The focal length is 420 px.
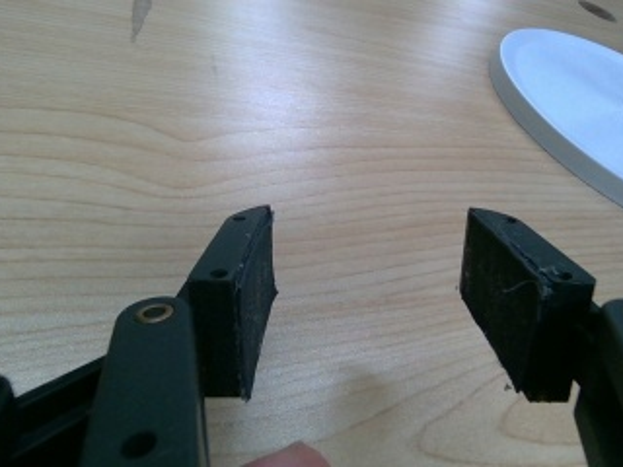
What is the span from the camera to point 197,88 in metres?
0.182

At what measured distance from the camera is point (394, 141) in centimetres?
19.6

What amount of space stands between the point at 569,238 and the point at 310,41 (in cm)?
16.7

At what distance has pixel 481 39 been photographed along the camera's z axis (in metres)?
0.306

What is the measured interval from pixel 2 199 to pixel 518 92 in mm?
251

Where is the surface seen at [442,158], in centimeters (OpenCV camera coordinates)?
(6.2, -3.5, 19.7)

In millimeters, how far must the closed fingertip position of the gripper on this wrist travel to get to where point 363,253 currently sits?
37

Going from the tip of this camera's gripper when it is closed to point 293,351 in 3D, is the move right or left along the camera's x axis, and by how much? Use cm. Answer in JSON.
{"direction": "left", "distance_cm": 1.9}

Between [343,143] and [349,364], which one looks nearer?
[349,364]

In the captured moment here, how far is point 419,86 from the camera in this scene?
23.5cm

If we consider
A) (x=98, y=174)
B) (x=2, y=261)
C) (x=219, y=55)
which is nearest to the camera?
(x=2, y=261)

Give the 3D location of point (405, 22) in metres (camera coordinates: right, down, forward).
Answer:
(0.066, -0.146, 0.289)

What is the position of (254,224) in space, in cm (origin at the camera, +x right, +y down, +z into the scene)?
(-1.2, -0.2, 9.4)

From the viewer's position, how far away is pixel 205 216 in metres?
0.140

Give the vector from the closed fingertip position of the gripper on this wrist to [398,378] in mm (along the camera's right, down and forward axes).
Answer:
(11, 40, 10)

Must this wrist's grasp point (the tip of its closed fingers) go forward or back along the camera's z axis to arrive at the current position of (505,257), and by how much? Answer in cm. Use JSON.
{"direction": "back", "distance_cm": 2.9}

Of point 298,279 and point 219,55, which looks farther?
point 219,55

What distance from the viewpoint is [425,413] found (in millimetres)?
117

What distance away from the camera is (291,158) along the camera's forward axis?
0.169 m

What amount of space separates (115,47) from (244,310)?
162 mm

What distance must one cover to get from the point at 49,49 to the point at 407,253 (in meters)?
0.164

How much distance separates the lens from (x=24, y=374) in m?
0.099

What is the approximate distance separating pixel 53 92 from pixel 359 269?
13.0cm

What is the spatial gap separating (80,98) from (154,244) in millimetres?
74

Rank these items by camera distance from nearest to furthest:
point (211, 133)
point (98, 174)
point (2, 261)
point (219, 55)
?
point (2, 261), point (98, 174), point (211, 133), point (219, 55)

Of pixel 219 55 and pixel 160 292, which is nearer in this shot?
pixel 160 292

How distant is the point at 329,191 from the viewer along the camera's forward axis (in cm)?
16.3
